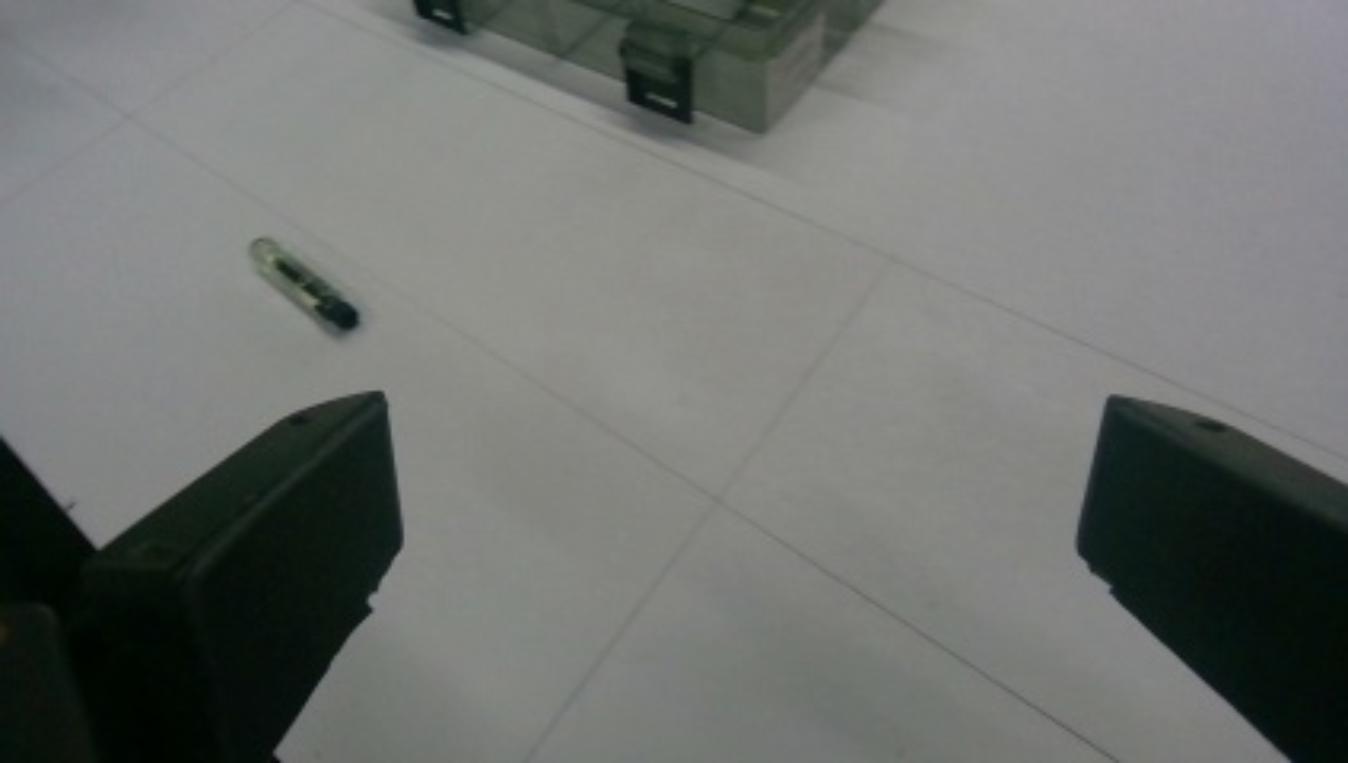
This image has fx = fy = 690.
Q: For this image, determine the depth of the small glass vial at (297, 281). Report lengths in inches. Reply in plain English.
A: Around 8.9 in.
